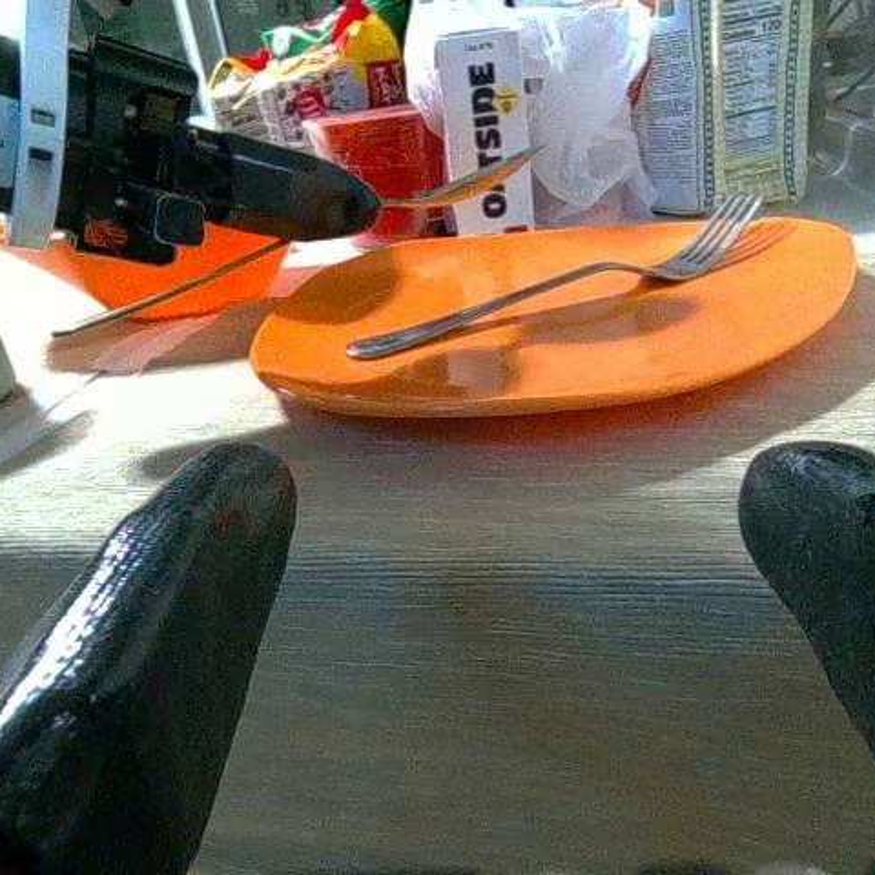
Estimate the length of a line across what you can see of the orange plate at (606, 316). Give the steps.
Real span ≈ 19.7 cm
Edge pixels: (254, 343), (845, 298)
Span in pixels = √((845 - 254)² + (343 - 298)²) = 593 px
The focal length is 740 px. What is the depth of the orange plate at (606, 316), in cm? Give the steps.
Depth = focal length × real span / span in pixels = 740 × 19.7 / 593 = 24.6 cm
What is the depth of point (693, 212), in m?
0.414
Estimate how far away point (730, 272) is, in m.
0.280
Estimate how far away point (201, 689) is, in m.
0.070
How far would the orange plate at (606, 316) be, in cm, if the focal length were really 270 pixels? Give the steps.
Depth = focal length × real span / span in pixels = 270 × 19.7 / 593 = 9.0 cm
